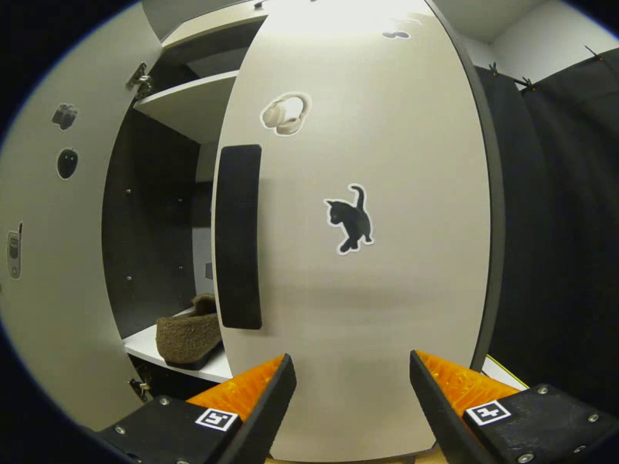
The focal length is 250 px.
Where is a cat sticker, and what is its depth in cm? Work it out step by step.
Pixel: (347, 213)
Edge pixels: (328, 223), (368, 215)
Apparent span = √((368 - 328)² + (223 - 215)²) = 41 px
Actual span ≈ 3.2 cm
Distance = focal length · actual span / apparent span = 250 · 3.2 / 41 = 19.5 cm
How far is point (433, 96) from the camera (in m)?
0.190
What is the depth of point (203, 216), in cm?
56.8
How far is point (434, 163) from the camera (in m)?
0.192
